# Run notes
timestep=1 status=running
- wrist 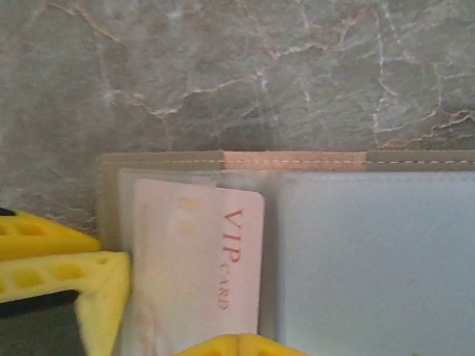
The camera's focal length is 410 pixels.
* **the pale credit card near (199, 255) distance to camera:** 13 cm
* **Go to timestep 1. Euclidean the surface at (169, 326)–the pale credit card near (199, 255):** 3 cm
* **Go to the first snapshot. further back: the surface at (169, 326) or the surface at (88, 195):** the surface at (88, 195)
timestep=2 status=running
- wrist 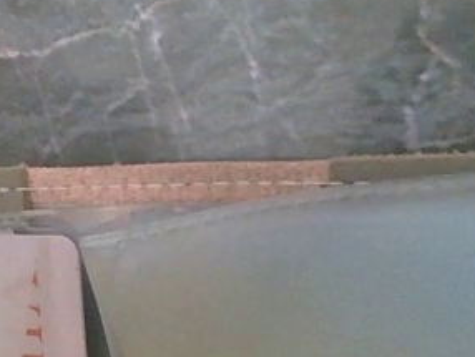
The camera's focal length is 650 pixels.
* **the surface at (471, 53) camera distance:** 8 cm
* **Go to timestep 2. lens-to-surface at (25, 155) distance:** 10 cm
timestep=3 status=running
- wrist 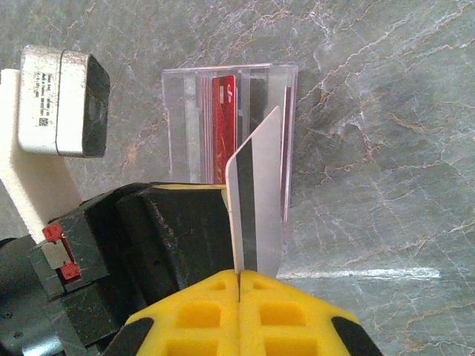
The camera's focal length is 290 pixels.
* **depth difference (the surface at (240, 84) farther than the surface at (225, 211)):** 9 cm
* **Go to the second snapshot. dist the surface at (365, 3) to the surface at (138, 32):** 3 cm
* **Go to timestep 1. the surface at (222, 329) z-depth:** 12 cm
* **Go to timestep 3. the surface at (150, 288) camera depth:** 13 cm
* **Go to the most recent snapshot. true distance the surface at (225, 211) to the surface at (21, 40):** 36 cm
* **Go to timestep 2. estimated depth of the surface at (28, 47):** 9 cm
